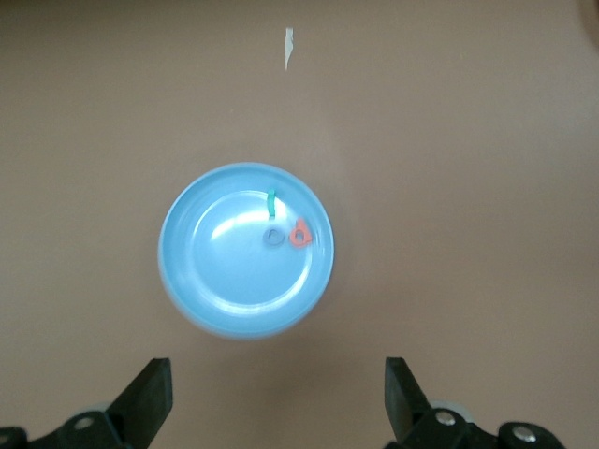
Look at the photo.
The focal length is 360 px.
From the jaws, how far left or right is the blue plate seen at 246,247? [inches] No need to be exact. 2 in to the left
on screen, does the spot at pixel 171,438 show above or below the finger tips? below
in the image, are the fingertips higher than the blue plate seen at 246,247 no
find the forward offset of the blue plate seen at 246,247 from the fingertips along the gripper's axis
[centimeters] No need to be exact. 27 cm
